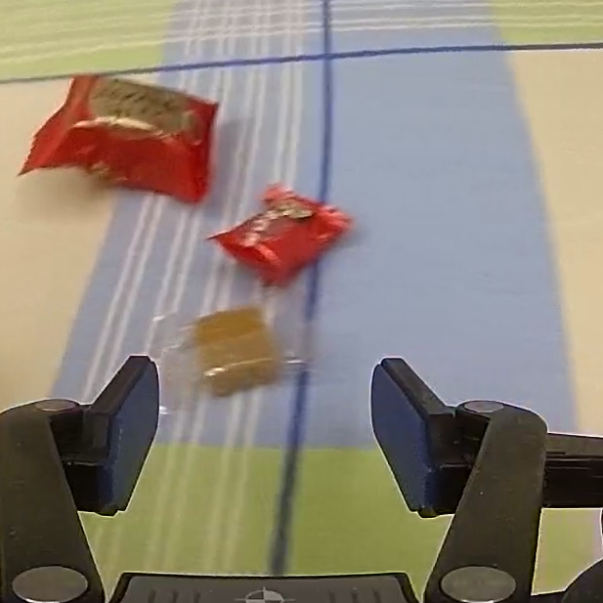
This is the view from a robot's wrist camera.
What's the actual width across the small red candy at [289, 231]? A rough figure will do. 3 cm.
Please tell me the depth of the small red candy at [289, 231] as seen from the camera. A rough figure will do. 22 cm.
